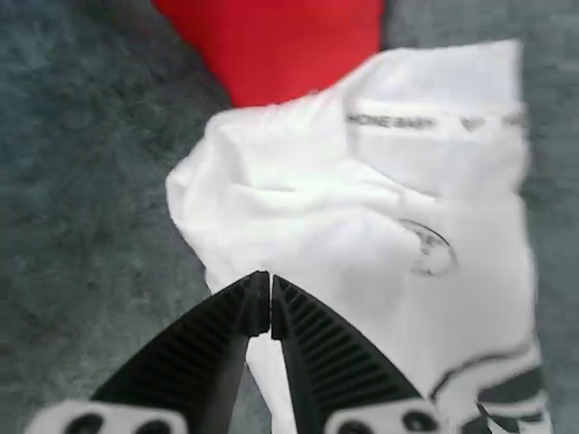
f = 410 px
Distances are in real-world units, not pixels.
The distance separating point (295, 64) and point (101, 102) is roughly 0.070 m.
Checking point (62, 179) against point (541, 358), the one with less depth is point (62, 179).
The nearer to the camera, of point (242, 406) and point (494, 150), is point (494, 150).
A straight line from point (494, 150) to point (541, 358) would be 0.118 m long.
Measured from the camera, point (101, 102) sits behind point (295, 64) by 0.021 m.
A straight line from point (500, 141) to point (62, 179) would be 0.150 m long.
